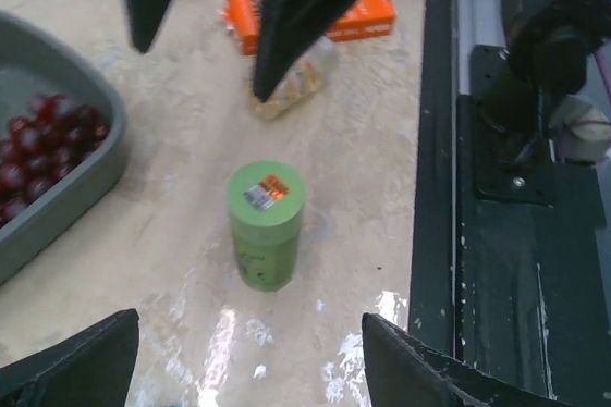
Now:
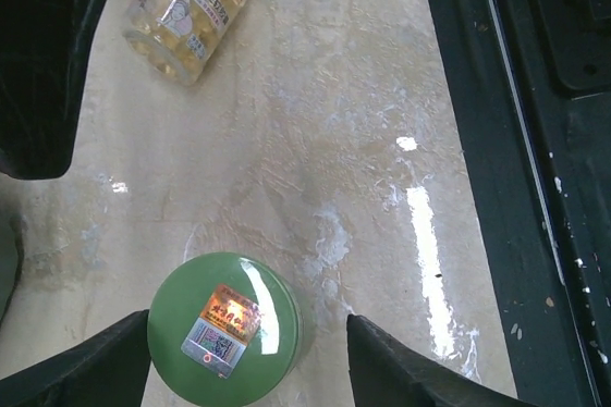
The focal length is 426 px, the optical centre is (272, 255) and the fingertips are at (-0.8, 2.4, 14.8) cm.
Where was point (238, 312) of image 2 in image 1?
[276, 188]
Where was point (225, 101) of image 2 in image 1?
[283, 137]
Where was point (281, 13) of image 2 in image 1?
[333, 104]
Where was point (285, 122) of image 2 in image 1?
[315, 159]
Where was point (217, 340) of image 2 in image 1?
[262, 195]
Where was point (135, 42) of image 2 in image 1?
[246, 85]
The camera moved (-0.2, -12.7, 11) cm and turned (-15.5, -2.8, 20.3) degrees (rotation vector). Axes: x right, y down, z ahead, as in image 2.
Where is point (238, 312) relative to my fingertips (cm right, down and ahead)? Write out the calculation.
Same point in image 1: (276, 188)
Lens distortion: small
With the camera's turn undone = (276, 188) rotated by (15.5, 2.8, -20.3) degrees = (251, 63)
Disparity in y = 63 - 312 = -249 px
Pixels from centre = 63 - 255 = -192 px
Depth = (focal length * move down - pixels from centre * move ahead) / disparity = (426 * (-12.7) - (-192) * 11) / (-249) = (-5410.2 - (-2112)) / (-249) = -3298.2 / (-249) = 13.2 cm
Right of the camera = (x - centre x) * depth / focal length = (238 - 272) * 13.2 / 426 = -1.1 cm
Down from the camera = (y - centre y) * depth / focal length = (312 - 255) * 13.2 / 426 = 1.8 cm
From the fingertips = (right, down, depth) - fingertips = (-1.1, 1.8, 13.2) - (-0.8, 2.4, 14.8) = (-0.3, -0.6, -1.6) cm
Is that point where the fingertips would close? maybe
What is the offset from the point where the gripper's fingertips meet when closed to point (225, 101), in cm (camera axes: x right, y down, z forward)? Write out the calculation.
Same point in image 1: (283, 137)
Lens distortion: small
With the camera's turn undone = (283, 137) rotated by (15.5, 2.8, -20.3) degrees = (237, 2)
Disparity in y = 2 - 101 = -99 px
Pixels from centre = 2 - 255 = -253 px
Depth = (focal length * move down - pixels from centre * move ahead) / disparity = (426 * (-12.7) - (-253) * 11) / (-99) = (-5410.2 - (-2783)) / (-99) = -2627.2 / (-99) = 26.5 cm
Right of the camera = (x - centre x) * depth / focal length = (225 - 272) * 26.5 / 426 = -2.9 cm
Down from the camera = (y - centre y) * depth / focal length = (101 - 255) * 26.5 / 426 = -9.6 cm
From the fingertips = (right, down, depth) - fingertips = (-2.9, -9.6, 26.5) - (-0.8, 2.4, 14.8) = (-2.1, -12.0, 11.7) cm
Is that point where the fingertips would close? no
